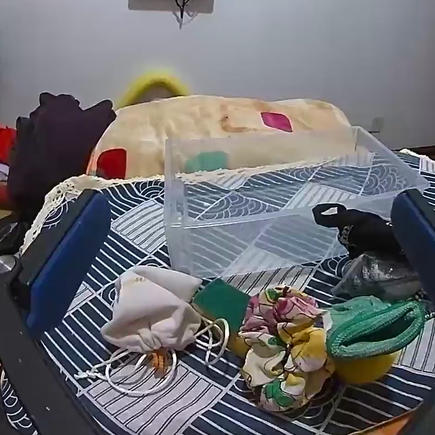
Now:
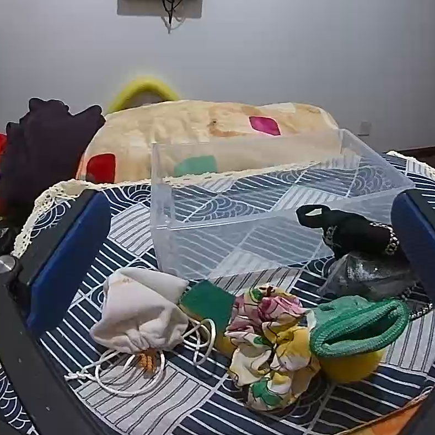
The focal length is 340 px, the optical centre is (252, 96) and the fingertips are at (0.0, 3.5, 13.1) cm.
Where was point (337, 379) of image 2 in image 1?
[350, 380]
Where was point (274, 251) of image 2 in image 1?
[288, 249]
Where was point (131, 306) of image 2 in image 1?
[144, 305]
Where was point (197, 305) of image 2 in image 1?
[210, 304]
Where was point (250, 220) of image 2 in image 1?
[264, 218]
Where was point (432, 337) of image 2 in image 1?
out of view
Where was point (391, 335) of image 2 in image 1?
[408, 337]
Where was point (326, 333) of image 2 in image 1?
[343, 335]
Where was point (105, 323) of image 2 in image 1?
[117, 322]
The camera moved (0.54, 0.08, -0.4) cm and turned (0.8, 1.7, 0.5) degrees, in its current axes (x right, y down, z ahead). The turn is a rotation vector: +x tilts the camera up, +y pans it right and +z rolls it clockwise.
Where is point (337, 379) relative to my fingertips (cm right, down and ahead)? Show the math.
Same point in image 1: (350, 380)
Lens distortion: too large to triangulate
Depth by eye ~ 16.1 cm
Right of the camera ~ 5.6 cm
Down from the camera ~ 18.7 cm
From the fingertips = (right, down, depth) - fingertips = (5.6, 18.7, 16.1) - (0.0, 3.5, 13.1) = (5.6, 15.2, 3.0) cm
Between the fingers? no
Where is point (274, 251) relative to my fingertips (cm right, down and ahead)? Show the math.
Same point in image 1: (288, 249)
Lens distortion: too large to triangulate
Depth by eye ~ 28.8 cm
Right of the camera ~ 2.0 cm
Down from the camera ~ 14.3 cm
From the fingertips = (right, down, depth) - fingertips = (2.0, 14.3, 28.8) - (0.0, 3.5, 13.1) = (2.0, 10.8, 15.7) cm
Between the fingers? no
